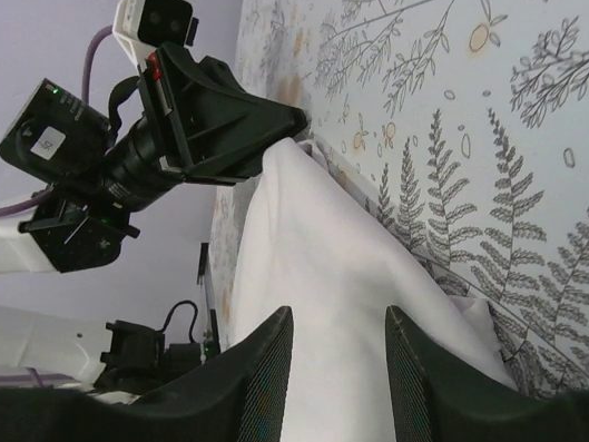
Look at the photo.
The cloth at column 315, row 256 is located 5.7 centimeters from the end effector's fingertips.
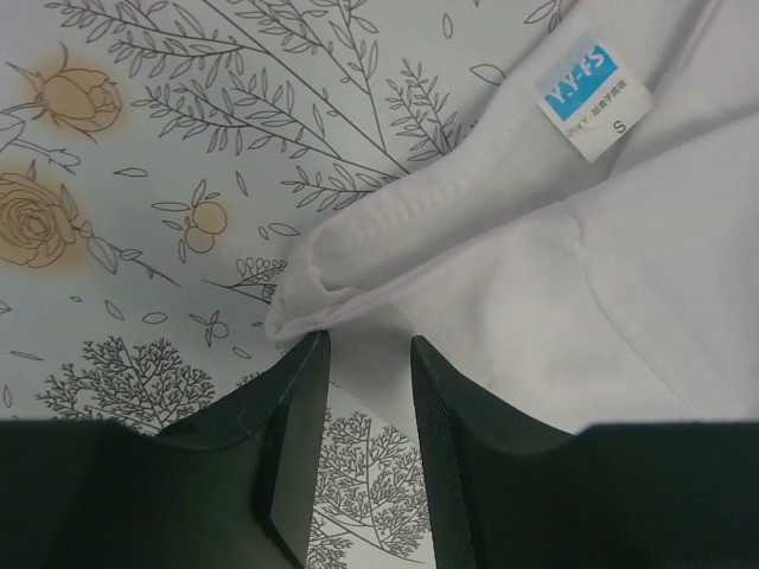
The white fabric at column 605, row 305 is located 8.6 centimeters from the end effector's fingertips.
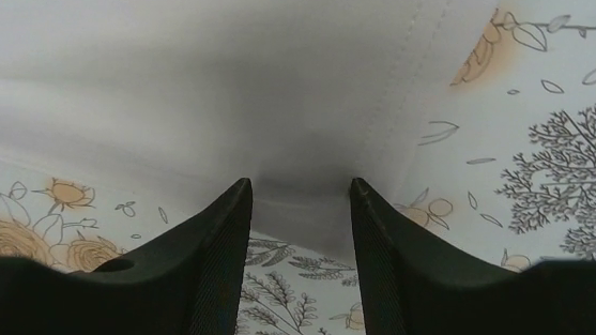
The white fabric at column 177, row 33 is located 6.6 centimeters from the end effector's fingertips.
